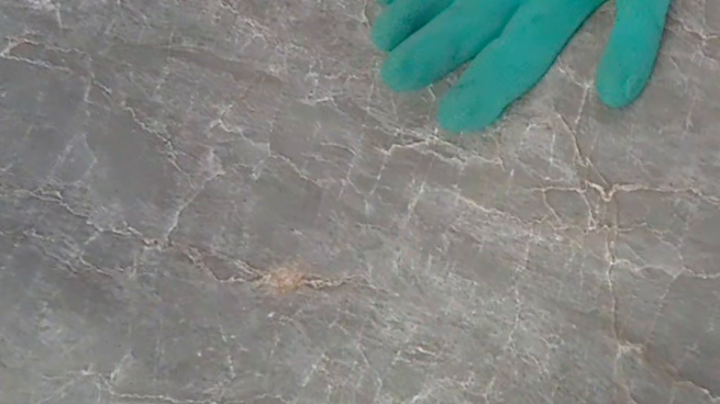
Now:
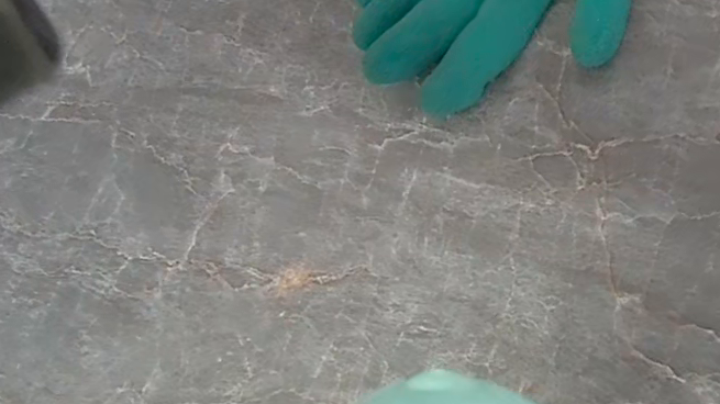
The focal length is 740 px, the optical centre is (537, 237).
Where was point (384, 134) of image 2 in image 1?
[392, 139]
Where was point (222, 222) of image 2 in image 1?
[208, 206]
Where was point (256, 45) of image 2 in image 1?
[256, 16]
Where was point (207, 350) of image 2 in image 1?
[186, 342]
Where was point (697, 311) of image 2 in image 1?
[695, 369]
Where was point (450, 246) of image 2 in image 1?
[454, 268]
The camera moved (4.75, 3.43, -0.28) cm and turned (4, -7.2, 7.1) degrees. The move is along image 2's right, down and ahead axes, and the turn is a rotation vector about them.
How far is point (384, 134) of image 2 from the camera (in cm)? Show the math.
In image 1: (392, 139)
Lens distortion: small, but non-square pixels can throw off triangulation
Estimated depth ≈ 36.5 cm
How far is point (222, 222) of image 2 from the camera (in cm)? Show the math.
In image 1: (208, 206)
Lens distortion: small
Without the rotation = (208, 206) rotated by (-4, 7.2, -7.1) degrees = (315, 291)
Shift in x = 315 - 222 = 93 px
Pixels from centre = 315 - 537 = -222 px
Depth = (focal length · move right - pixels from centre · move ahead) / shift = (740 · 4.75 - (-222) · (-0.28)) / 93 = (3515 - 62.16) / 93 = 3452.84 / 93 = 37.1 cm
